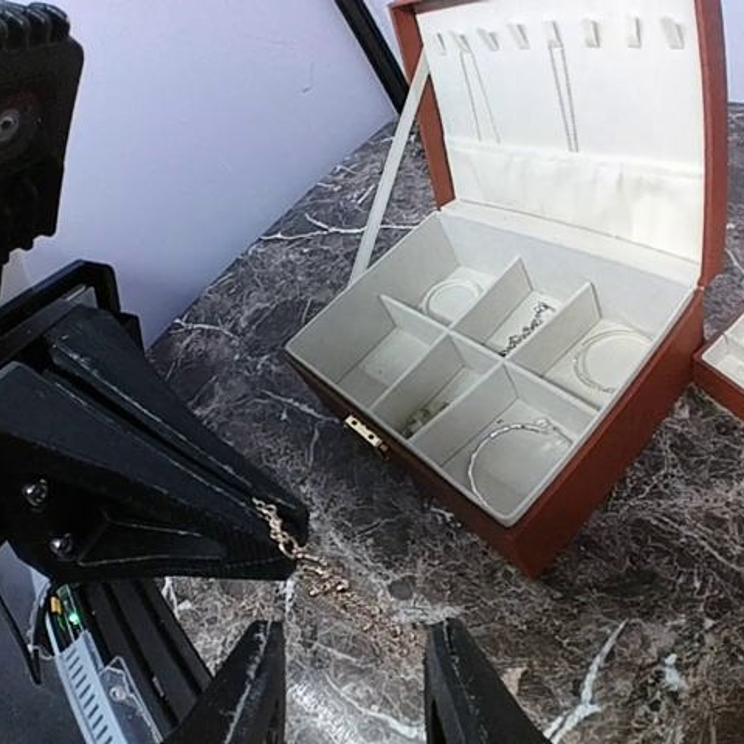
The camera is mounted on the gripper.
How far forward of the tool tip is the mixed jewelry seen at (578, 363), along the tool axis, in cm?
23.0
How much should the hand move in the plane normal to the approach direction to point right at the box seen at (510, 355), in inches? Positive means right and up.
(3.7, -1.4)
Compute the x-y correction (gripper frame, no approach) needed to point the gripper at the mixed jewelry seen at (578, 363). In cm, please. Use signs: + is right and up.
(14.3, -4.5)
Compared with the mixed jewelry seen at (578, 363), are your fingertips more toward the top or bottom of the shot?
Bottom
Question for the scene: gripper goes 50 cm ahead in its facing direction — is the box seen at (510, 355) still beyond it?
No
